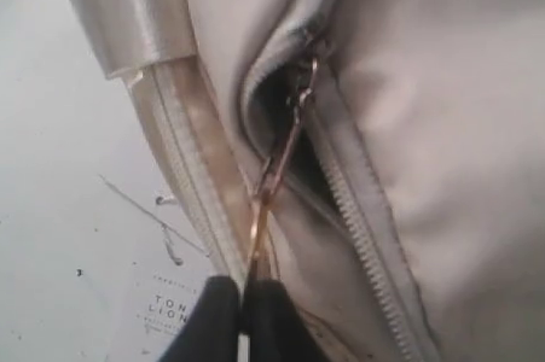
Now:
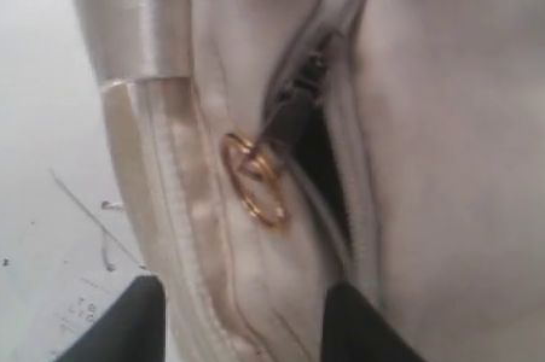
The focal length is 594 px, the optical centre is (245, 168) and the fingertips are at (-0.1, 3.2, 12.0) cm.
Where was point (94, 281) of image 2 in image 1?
[167, 277]
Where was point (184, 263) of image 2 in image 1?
[225, 253]
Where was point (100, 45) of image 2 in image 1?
[100, 34]
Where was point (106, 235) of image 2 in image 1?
[167, 230]
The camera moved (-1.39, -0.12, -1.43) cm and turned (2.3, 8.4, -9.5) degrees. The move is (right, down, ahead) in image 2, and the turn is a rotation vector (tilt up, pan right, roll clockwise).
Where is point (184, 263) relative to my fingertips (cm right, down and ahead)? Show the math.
Same point in image 1: (225, 253)
Lens distortion: small
Corrected for the turn = (225, 253) rotated by (-2.3, -8.4, 9.5) degrees = (120, 267)
Shift in x = 120 - 184 = -64 px
Pixels from centre = 120 - 245 = -125 px
Depth = (focal length * move right - pixels from centre * move ahead) / shift = (594 * (-1.39) - (-125) * (-1.43)) / (-64) = (-825.66 - 178.75) / (-64) = -1004.41 / (-64) = 15.7 cm
Right of the camera = (x - centre x) * depth / focal length = (184 - 245) * 15.7 / 594 = -1.6 cm
Down from the camera = (y - centre y) * depth / focal length = (263 - 168) * 15.7 / 594 = 2.5 cm
Offset = (right, down, depth) - fingertips = (-1.6, 2.5, 15.7) - (-0.1, 3.2, 12.0) = (-1.5, -0.7, 3.7) cm
Between the fingers? no
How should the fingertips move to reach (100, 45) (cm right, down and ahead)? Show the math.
Same point in image 1: (100, 34)
Lens distortion: small
Corrected for the turn = (100, 34) rotated by (-2.3, -8.4, 9.5) degrees = (29, 23)
Shift in x = 29 - 100 = -71 px
Pixels from centre = 29 - 245 = -216 px
Depth = (focal length * move right - pixels from centre * move ahead) / shift = (594 * (-1.39) - (-216) * (-1.43)) / (-71) = (-825.66 - 308.88) / (-71) = -1134.54 / (-71) = 16.0 cm
Right of the camera = (x - centre x) * depth / focal length = (100 - 245) * 16.0 / 594 = -3.9 cm
Down from the camera = (y - centre y) * depth / focal length = (45 - 168) * 16.0 / 594 = -3.3 cm
Offset = (right, down, depth) - fingertips = (-3.9, -3.3, 16.0) - (-0.1, 3.2, 12.0) = (-3.8, -6.5, 4.0) cm
Between the fingers? no
